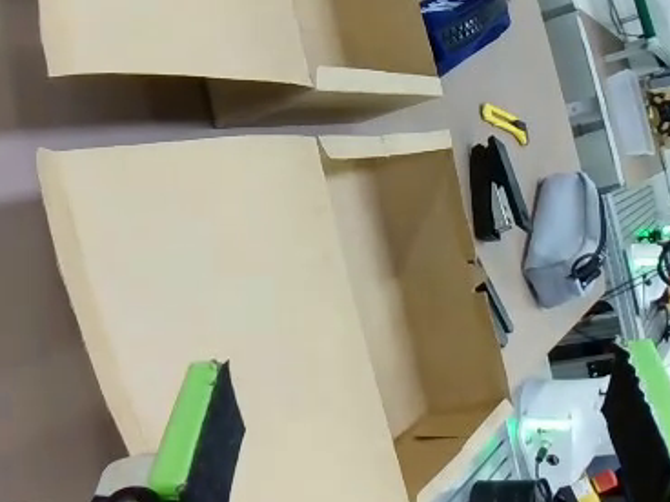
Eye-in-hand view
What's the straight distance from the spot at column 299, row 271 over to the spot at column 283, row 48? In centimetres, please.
13.1 centimetres
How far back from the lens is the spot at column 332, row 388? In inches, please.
13.1 inches
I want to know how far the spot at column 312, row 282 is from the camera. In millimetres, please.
338 millimetres
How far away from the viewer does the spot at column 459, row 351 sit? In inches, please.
22.2 inches
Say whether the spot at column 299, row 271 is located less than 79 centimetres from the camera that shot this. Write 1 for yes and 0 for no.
1
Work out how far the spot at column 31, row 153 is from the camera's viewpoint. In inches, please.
12.8 inches
